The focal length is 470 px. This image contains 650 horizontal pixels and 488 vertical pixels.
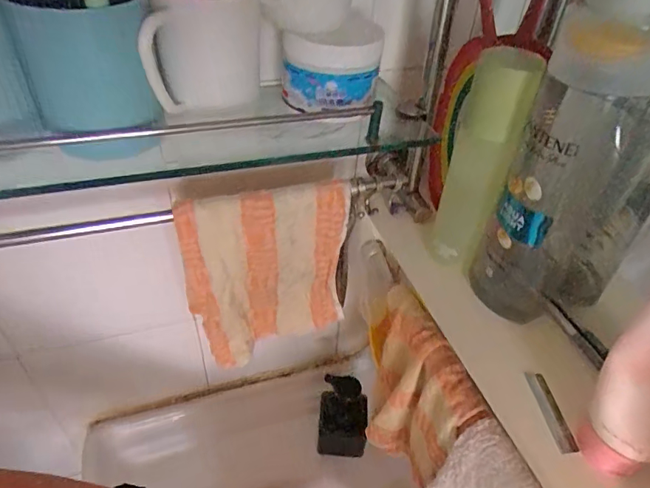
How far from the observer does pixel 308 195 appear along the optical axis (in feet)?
1.388

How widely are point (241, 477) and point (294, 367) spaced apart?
0.172m

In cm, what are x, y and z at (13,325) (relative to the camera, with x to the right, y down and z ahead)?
(-34.0, 8.9, 51.4)

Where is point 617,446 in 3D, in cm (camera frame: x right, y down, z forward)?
(16.9, 11.7, 27.1)

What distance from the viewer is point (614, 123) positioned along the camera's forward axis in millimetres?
277

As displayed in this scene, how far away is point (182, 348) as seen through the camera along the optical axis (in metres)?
0.606

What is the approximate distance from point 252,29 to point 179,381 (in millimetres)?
473

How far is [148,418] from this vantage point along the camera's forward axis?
0.660 metres

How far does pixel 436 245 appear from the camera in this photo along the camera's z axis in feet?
1.355

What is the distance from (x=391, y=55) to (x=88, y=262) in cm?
36.8

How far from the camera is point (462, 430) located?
0.386 m

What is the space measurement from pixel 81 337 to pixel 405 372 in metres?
0.376

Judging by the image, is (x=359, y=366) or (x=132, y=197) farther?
(x=359, y=366)

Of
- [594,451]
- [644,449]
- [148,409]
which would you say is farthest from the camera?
[148,409]

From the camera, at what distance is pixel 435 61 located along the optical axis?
39.4cm

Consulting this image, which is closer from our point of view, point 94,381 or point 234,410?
point 94,381

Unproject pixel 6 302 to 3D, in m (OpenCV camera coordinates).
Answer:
(-0.334, 0.061, 0.492)

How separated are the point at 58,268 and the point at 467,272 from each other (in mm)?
401

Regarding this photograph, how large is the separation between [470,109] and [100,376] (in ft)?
1.759

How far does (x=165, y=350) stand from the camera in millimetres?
601

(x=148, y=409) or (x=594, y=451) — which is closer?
(x=594, y=451)

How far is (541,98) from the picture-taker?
0.297m

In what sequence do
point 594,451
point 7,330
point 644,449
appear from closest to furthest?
point 644,449
point 594,451
point 7,330
